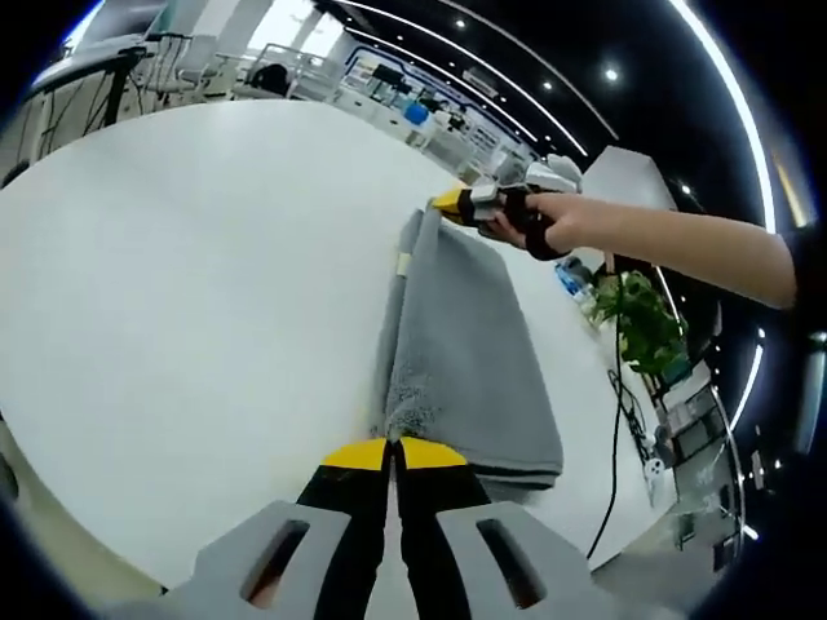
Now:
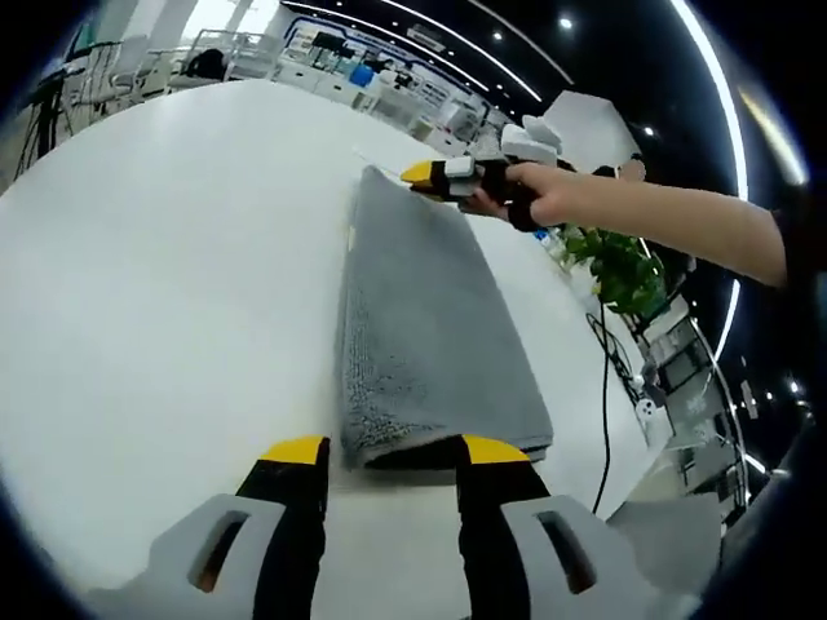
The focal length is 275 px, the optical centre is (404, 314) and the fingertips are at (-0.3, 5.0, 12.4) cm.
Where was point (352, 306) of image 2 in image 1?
[398, 323]
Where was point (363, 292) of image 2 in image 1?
[410, 309]
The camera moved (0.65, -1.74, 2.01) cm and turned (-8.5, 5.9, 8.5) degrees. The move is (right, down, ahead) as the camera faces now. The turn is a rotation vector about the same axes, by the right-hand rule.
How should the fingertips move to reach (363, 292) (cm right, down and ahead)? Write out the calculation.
Same point in image 1: (410, 309)
Lens distortion: small
Without the rotation = (410, 309) rotated by (8.5, -5.9, -8.5) degrees = (378, 269)
Shift in y = 269 - 292 = -23 px
Pixels from centre = 269 - 314 = -45 px
Depth = (focal length × move down - pixels from centre × move ahead) / shift = (275 × (-1.74) - (-45) × 2.01) / (-23) = (-478.5 - (-90.45)) / (-23) = -388.05 / (-23) = 16.9 cm
Right of the camera = (x - centre x) × depth / focal length = (363 - 404) × 16.9 / 275 = -2.5 cm
Down from the camera = (y - centre y) × depth / focal length = (292 - 314) × 16.9 / 275 = -1.4 cm
From the fingertips = (right, down, depth) - fingertips = (-2.5, -1.4, 16.9) - (-0.3, 5.0, 12.4) = (-2.2, -6.4, 4.5) cm
If I closed now, would that point be between the fingertips? no
